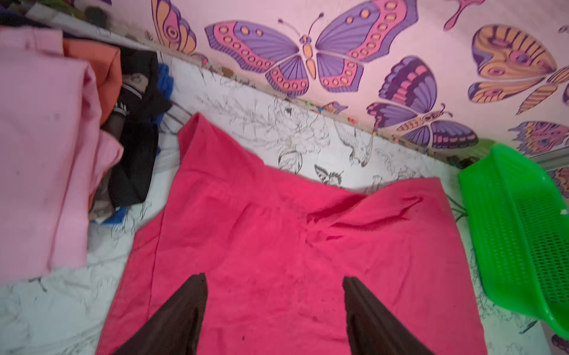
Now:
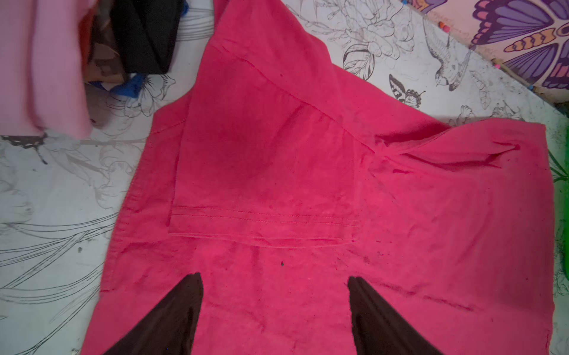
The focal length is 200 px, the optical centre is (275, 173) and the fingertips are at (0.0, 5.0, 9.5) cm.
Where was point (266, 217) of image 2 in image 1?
[227, 300]
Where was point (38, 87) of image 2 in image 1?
[56, 247]
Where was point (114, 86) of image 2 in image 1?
[105, 219]
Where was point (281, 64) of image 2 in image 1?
[230, 178]
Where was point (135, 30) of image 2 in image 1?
[122, 181]
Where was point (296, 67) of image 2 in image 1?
[241, 177]
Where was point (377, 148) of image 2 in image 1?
[309, 225]
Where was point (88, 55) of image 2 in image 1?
[89, 209]
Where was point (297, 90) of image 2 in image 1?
[244, 194]
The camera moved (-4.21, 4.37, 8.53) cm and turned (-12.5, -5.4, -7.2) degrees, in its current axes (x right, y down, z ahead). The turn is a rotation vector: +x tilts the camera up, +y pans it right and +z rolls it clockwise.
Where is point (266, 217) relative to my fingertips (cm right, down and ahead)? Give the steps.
Match in image 1: (227, 300)
Lens distortion: small
With the camera's turn undone = (227, 300) rotated by (12.5, 5.4, 7.2) degrees = (239, 239)
Shift in x = 239 - 266 = -27 px
Pixels from centre = 239 - 275 = -36 px
Depth = (focal length * move right - pixels from centre * move ahead) / shift = (200 * (-4.21) - (-36) * 8.53) / (-27) = (-842 - (-307.08)) / (-27) = -534.92 / (-27) = 19.8 cm
Right of the camera ~ -0.9 cm
Down from the camera ~ 4.1 cm
From the fingertips = (right, down, depth) - fingertips = (-0.9, 4.1, 19.8) - (0.0, 5.0, 9.5) = (-0.9, -0.9, 10.3) cm
Would closing now pinch that exact spot? no
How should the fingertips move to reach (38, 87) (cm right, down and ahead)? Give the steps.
Match in image 1: (56, 247)
Lens distortion: small, but non-square pixels can throw off triangulation
Depth by eye ~ 11.4 cm
Right of the camera ~ -13.6 cm
Down from the camera ~ -4.7 cm
From the fingertips = (right, down, depth) - fingertips = (-13.6, -4.7, 11.4) - (0.0, 5.0, 9.5) = (-13.6, -9.7, 1.9) cm
Would closing now pinch that exact spot? no
